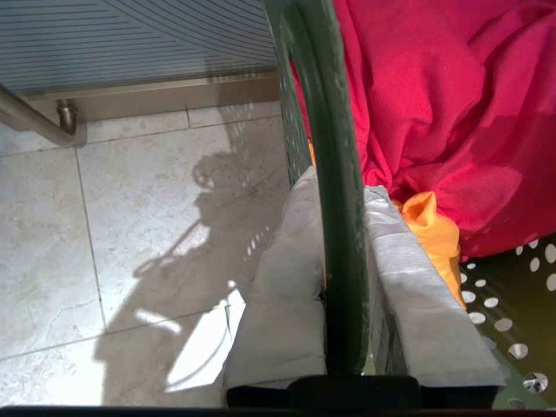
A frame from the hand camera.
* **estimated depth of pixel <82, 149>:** 29.1 inches.
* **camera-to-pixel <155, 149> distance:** 29.7 inches.
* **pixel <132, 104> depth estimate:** 27.4 inches.
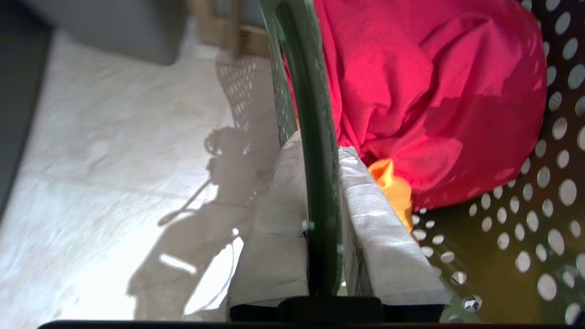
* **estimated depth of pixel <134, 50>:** 21.2 inches.
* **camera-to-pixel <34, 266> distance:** 22.4 inches.
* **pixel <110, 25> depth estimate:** 18.4 inches.
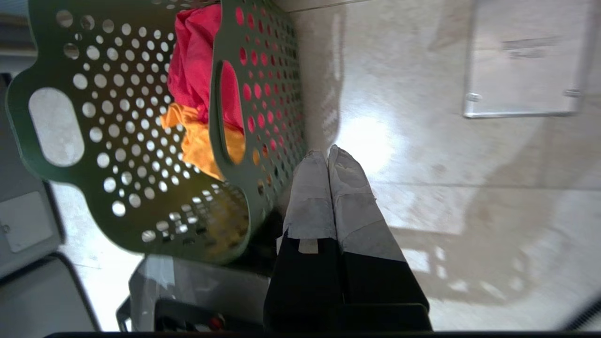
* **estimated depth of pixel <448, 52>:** 19.5 inches.
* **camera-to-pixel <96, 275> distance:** 43.3 inches.
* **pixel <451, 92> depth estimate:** 20.0 inches.
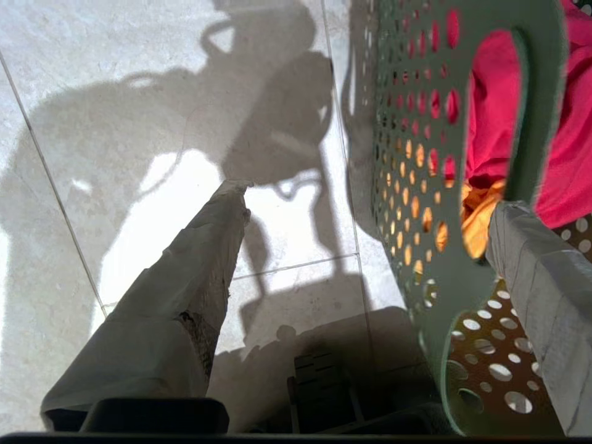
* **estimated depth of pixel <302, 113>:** 20.7 inches.
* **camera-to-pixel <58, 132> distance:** 19.7 inches.
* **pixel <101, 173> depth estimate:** 20.4 inches.
